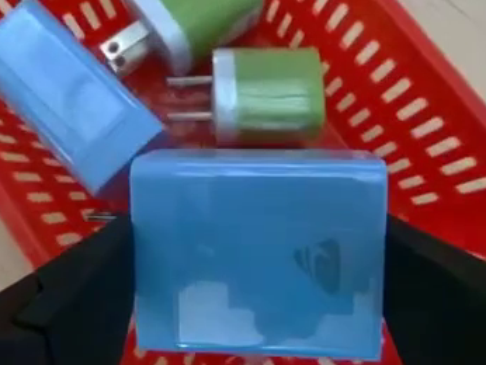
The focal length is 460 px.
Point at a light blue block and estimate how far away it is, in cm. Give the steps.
Location: (38, 68)
Endpoints: (36, 131), (102, 65)
Apparent span = √((102 - 36)² + (131 - 65)²) = 93 px
Physical span ≈ 2.5 cm
Distance = focal length · physical span / apparent span = 460 · 2.5 / 93 = 12.4 cm
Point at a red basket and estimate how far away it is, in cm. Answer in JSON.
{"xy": [472, 193], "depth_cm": 13.4}
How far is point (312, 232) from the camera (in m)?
0.10
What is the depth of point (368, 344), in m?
0.10
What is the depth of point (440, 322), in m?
0.08
